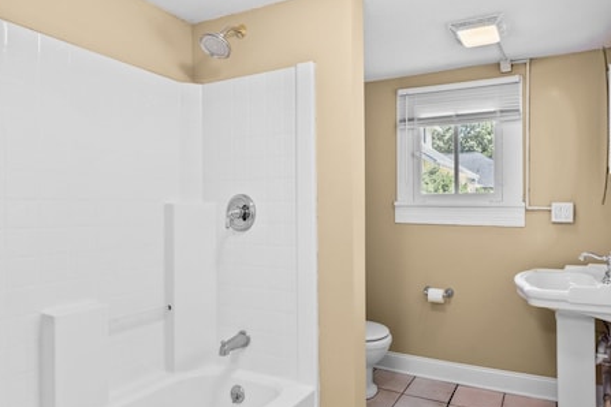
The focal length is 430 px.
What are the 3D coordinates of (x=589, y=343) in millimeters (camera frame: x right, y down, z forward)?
(1452, 716, 2036)

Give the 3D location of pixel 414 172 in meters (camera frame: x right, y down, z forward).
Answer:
(0.80, -0.22, 3.09)

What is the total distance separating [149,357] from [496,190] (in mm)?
2278

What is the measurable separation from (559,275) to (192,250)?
6.81 ft

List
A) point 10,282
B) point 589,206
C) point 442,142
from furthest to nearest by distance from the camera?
point 442,142 > point 589,206 > point 10,282

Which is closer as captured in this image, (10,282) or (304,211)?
(10,282)

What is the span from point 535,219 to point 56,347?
263cm

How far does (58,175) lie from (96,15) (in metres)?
0.73

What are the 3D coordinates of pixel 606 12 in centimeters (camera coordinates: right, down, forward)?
(149, -94, 203)

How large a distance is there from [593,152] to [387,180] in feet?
4.45

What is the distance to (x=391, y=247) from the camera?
318cm

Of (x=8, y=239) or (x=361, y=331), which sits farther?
(x=361, y=331)

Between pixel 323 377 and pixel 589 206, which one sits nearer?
pixel 323 377

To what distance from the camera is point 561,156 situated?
102 inches

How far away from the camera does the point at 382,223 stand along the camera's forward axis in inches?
127

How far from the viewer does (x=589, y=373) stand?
203 cm

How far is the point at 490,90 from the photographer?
281cm

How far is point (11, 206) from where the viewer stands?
1.65 m

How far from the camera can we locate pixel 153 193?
2.16 meters

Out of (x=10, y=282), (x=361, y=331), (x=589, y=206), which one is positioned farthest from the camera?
(x=589, y=206)

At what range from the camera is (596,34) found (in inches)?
89.7

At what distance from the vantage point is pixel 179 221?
86.0 inches

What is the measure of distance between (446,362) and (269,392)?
154cm
